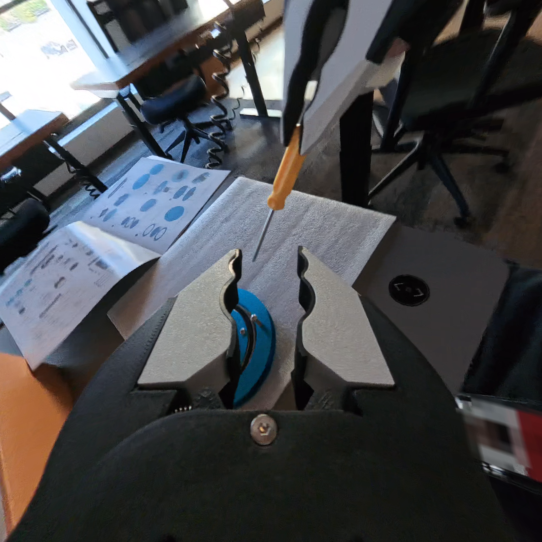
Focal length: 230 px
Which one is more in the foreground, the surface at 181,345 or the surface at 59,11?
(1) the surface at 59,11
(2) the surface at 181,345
(2)
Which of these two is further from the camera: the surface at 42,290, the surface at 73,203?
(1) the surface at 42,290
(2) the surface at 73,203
(2)
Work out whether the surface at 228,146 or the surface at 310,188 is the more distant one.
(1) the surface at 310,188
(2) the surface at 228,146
(2)
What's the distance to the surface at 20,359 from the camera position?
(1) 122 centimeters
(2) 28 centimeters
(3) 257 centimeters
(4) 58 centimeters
(2)
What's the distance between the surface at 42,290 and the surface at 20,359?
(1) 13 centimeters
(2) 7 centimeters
(1)
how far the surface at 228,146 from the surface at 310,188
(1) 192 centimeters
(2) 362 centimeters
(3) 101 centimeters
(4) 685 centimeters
(3)
